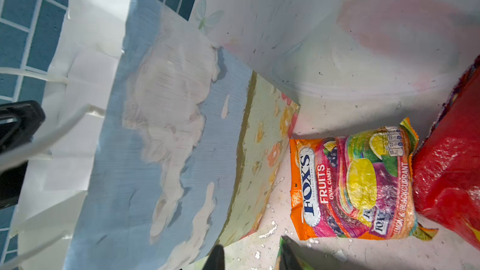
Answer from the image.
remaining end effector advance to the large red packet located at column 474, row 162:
7.9 centimetres.
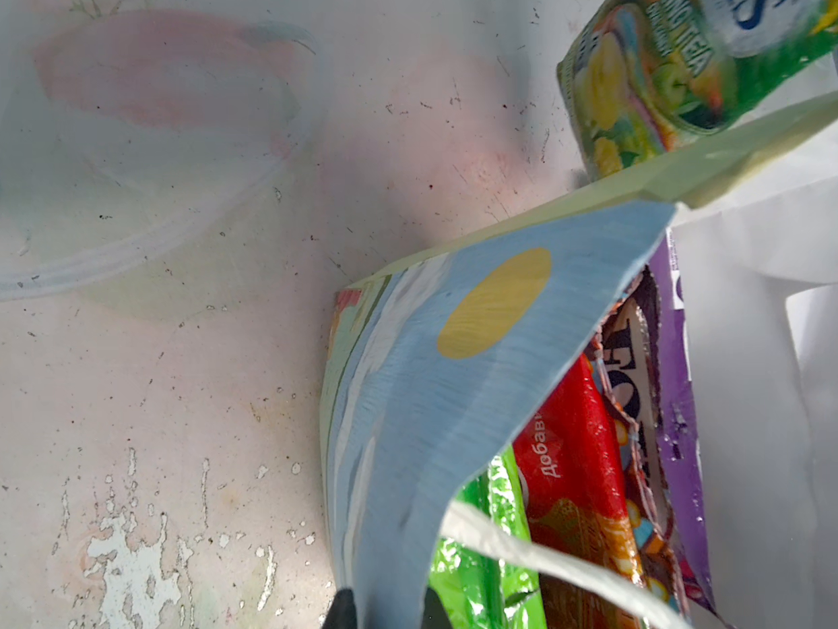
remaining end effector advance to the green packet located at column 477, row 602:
2.2 centimetres.
